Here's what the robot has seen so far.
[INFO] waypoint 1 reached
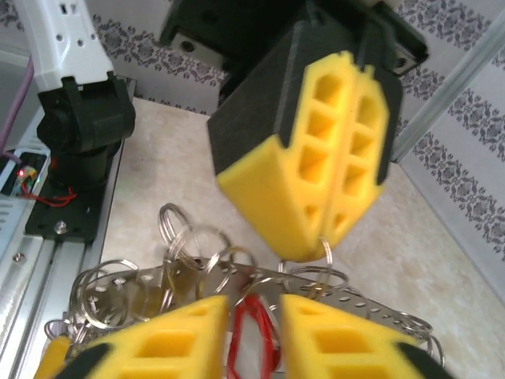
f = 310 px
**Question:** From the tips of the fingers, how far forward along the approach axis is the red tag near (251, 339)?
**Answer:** About 17.0 centimeters.

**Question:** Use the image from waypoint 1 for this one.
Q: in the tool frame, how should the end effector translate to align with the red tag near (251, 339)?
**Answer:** Left 0.1 centimeters and down 22.4 centimeters.

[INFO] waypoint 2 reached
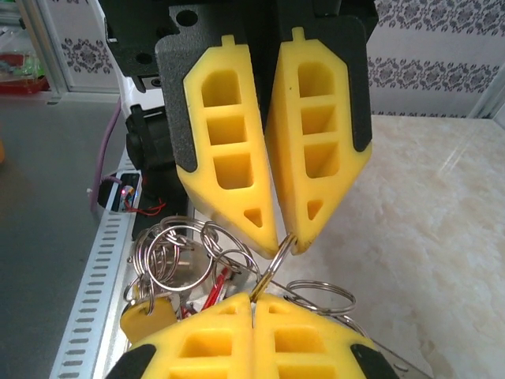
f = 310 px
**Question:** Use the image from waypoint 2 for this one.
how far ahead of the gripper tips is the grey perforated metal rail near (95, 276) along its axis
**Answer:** About 22.5 centimeters.

